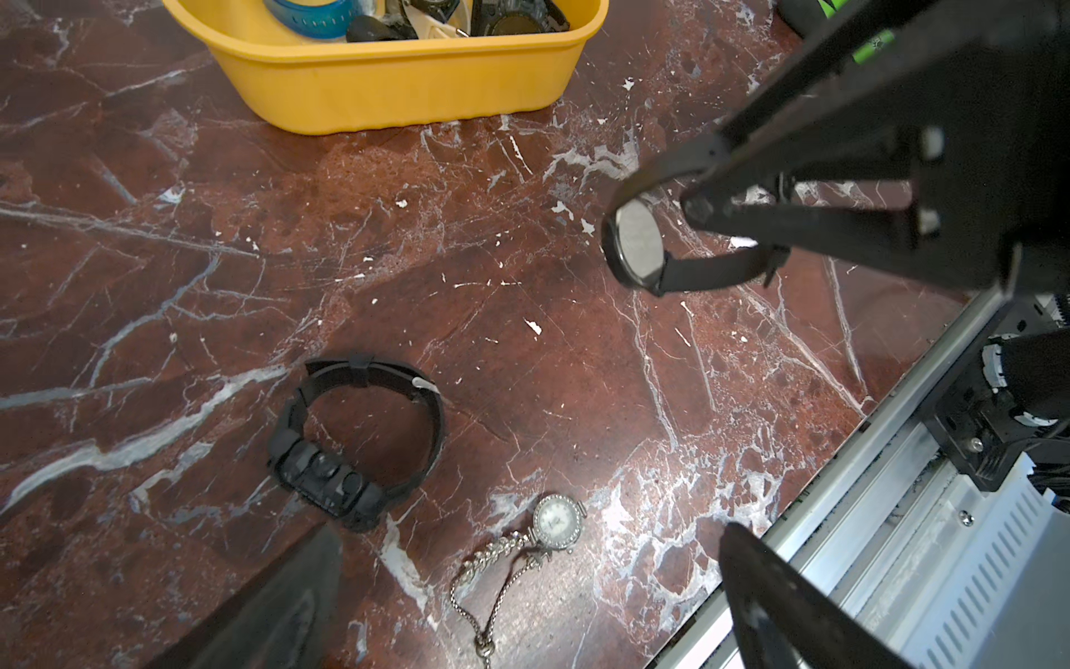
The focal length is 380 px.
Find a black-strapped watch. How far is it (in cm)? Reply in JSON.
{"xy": [310, 470], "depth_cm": 14.8}
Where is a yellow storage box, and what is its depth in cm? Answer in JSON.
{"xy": [314, 87], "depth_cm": 20.2}
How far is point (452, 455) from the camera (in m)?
0.208
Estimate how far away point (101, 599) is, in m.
0.160
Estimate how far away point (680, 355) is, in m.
0.258
